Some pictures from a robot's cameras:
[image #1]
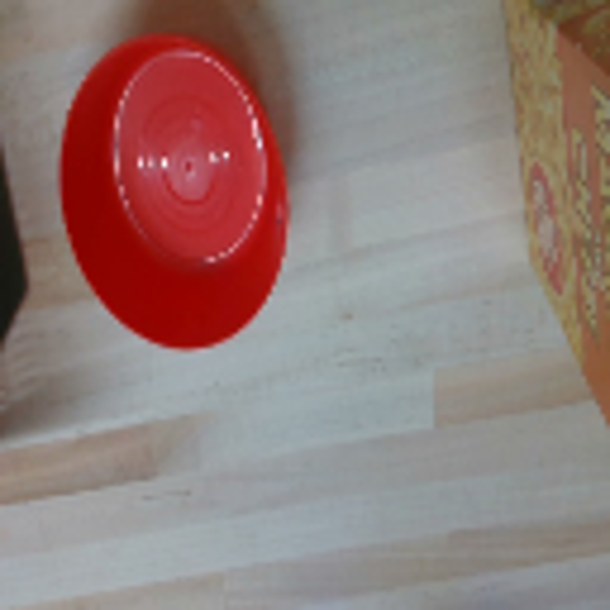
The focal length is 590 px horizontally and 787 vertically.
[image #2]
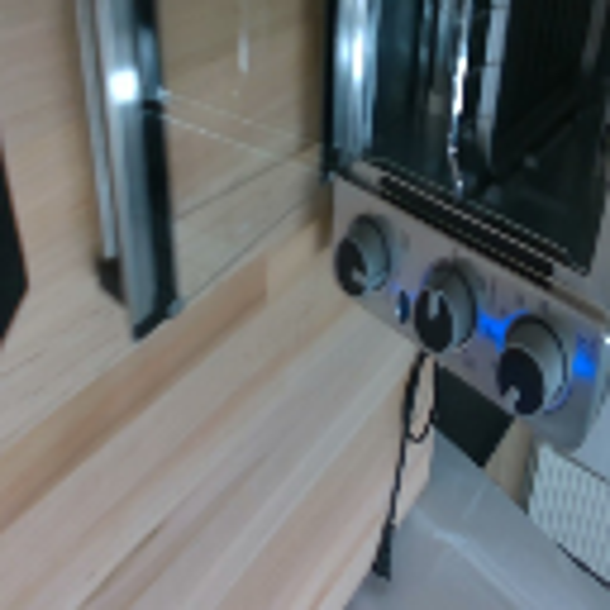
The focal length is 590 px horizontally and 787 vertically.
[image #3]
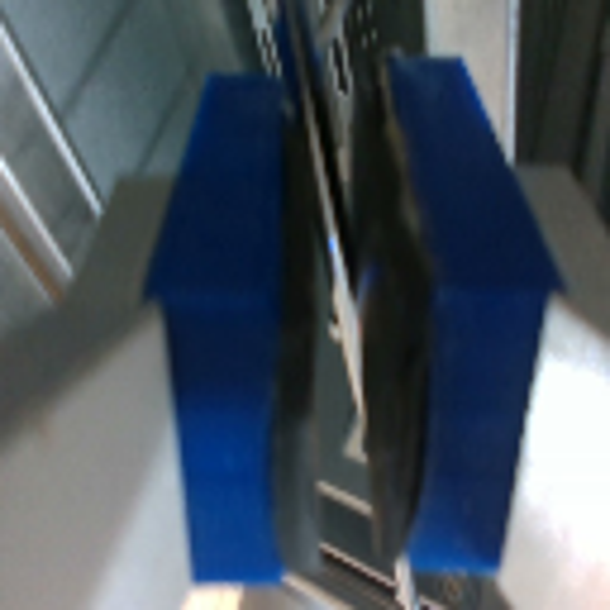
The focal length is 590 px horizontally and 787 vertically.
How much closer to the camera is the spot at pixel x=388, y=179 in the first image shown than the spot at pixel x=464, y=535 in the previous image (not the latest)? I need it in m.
0.462 m
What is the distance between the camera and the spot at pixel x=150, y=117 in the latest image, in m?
Around 0.168 m
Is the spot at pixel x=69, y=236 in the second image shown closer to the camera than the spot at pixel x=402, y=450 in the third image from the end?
Yes
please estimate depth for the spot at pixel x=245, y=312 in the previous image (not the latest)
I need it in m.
Around 0.429 m
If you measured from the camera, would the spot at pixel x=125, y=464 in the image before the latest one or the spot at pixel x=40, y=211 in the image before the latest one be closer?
The spot at pixel x=40, y=211 in the image before the latest one
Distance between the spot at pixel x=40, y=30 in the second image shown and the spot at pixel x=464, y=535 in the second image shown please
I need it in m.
Around 0.730 m
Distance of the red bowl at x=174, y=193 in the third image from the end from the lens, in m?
Around 0.366 m
